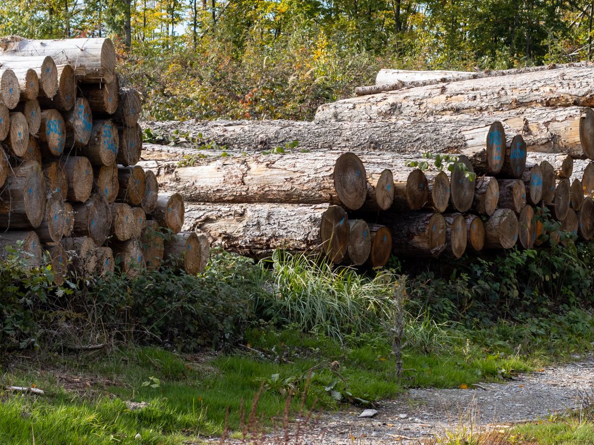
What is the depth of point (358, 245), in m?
7.344
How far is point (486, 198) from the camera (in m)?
8.016
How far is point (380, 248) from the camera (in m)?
7.574
